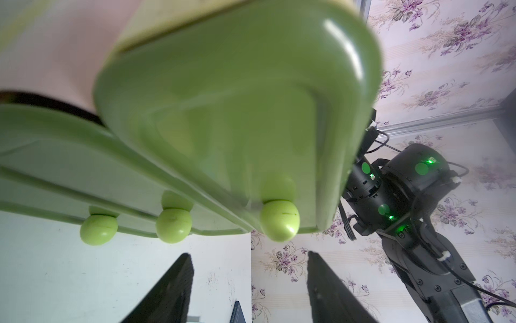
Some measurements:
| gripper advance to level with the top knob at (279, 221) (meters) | 0.011 |
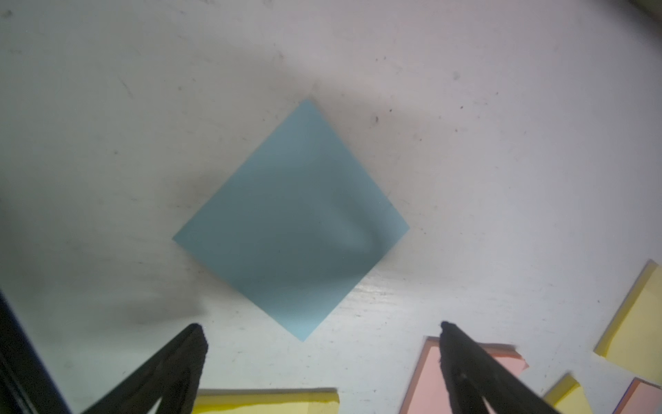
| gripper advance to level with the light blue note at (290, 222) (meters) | 0.031 |
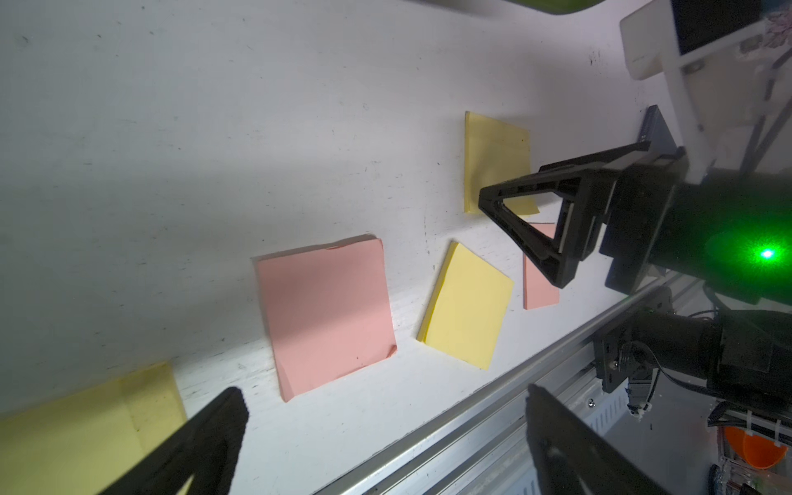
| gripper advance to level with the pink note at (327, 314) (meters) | 0.072 |
